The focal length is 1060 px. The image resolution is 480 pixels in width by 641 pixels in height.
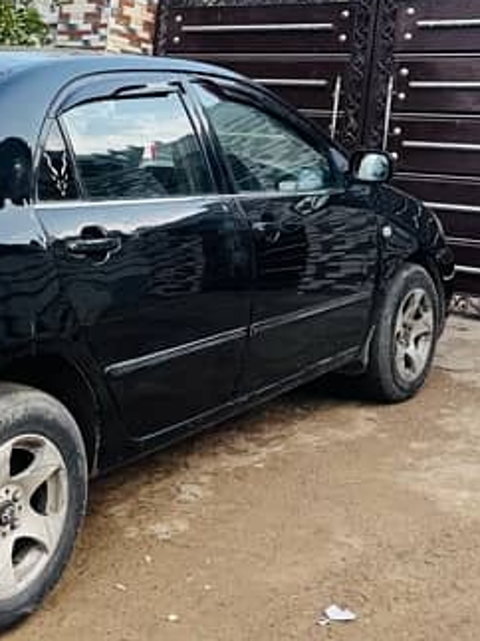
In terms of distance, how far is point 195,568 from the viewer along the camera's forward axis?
3.16 metres

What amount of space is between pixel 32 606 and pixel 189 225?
4.01 feet

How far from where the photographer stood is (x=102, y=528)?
339 cm

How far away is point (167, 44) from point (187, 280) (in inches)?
219

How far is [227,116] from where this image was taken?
373 cm

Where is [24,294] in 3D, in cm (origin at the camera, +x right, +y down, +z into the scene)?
(-54, -6, 262)

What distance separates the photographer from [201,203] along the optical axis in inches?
133

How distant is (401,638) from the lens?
2.86 m

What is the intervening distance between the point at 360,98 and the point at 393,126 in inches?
13.4

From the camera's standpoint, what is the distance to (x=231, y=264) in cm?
346

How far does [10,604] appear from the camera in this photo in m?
2.65

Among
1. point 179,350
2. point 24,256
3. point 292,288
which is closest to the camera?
point 24,256

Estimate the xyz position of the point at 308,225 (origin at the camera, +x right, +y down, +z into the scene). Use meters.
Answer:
(0.25, -0.36, 3.97)

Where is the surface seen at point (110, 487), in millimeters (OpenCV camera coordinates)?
(-459, 580, 3743)

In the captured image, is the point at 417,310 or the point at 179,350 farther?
the point at 417,310

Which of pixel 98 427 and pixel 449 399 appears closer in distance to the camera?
pixel 98 427

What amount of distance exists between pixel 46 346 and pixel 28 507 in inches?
16.1

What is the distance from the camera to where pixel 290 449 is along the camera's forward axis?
4.27m

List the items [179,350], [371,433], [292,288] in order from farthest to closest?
1. [371,433]
2. [292,288]
3. [179,350]

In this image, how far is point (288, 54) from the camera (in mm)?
7883

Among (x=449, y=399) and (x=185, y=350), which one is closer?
(x=185, y=350)

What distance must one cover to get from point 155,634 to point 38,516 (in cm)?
42

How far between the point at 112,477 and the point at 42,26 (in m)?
4.42
